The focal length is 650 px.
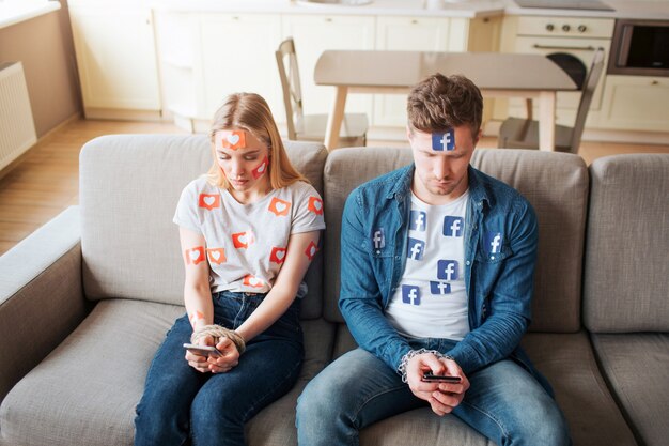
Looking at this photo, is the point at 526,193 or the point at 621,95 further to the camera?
the point at 621,95

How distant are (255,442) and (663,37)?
159 inches

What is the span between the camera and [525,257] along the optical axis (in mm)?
1594

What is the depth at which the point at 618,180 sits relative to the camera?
5.71 feet

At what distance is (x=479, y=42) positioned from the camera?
4375mm

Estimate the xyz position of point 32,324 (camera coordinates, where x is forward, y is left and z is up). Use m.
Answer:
(1.74, 0.81, -0.27)

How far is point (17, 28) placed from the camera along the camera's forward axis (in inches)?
158

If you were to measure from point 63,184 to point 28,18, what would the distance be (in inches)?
45.4

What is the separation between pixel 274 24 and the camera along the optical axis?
428 cm

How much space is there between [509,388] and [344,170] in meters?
0.74

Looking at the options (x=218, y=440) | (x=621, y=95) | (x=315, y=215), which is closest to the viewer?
(x=218, y=440)

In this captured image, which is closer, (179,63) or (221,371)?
(221,371)

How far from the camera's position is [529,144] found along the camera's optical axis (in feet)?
10.5

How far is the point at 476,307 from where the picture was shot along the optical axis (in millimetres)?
1611

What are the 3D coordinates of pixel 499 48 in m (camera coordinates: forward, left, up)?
(4.45, -1.14, 1.20)

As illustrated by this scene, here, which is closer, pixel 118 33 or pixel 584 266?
pixel 584 266

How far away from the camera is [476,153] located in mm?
1821

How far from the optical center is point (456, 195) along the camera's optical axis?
1613mm

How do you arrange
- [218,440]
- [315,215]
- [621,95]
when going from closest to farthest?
1. [218,440]
2. [315,215]
3. [621,95]

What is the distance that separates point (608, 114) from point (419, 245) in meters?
3.43

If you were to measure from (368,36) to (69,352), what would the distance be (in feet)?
10.3

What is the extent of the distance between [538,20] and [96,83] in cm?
317

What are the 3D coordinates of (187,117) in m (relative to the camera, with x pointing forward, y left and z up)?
(4.68, 1.06, 0.77)
